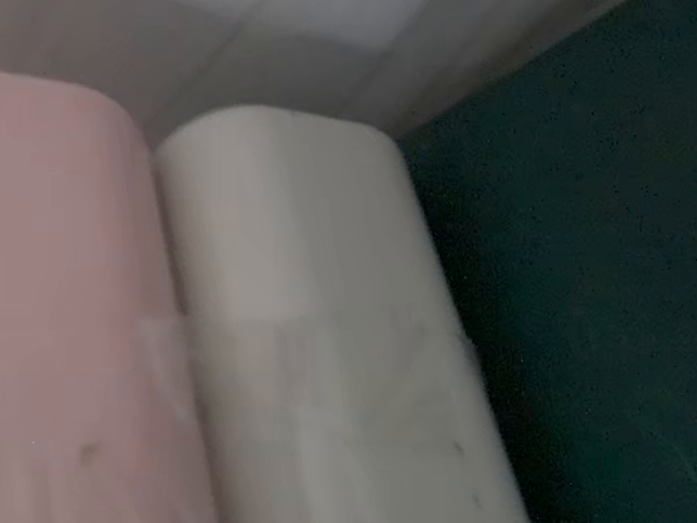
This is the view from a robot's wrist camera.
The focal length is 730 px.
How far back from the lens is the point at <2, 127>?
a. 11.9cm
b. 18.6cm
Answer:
a
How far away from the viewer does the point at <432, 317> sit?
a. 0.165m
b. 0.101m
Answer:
a
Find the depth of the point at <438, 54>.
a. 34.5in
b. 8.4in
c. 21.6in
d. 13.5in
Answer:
b
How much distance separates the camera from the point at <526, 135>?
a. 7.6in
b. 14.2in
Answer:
a
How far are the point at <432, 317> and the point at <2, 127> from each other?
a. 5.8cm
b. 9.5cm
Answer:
b
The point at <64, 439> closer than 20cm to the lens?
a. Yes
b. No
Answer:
a
